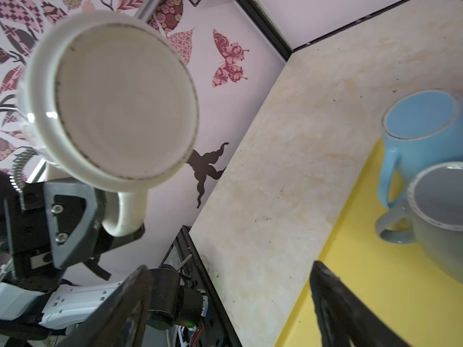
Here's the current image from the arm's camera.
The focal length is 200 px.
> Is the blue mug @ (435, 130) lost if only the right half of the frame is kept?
no
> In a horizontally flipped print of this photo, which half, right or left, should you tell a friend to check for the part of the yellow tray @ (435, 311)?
left
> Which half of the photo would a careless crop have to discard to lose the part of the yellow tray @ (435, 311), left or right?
right
